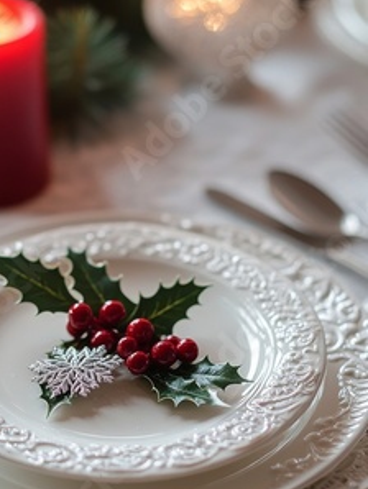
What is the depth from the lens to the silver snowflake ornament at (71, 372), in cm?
65.4
